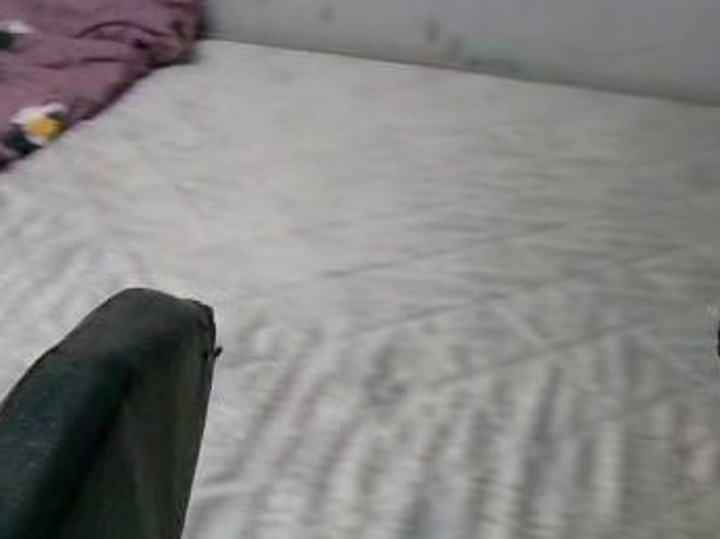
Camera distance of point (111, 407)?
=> 7.2 centimeters.
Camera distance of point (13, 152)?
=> 104.9 centimeters.
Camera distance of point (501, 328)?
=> 76.8 centimeters.
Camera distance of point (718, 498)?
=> 60.1 centimeters.
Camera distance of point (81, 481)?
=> 6.5 centimeters.
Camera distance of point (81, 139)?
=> 109.5 centimeters.
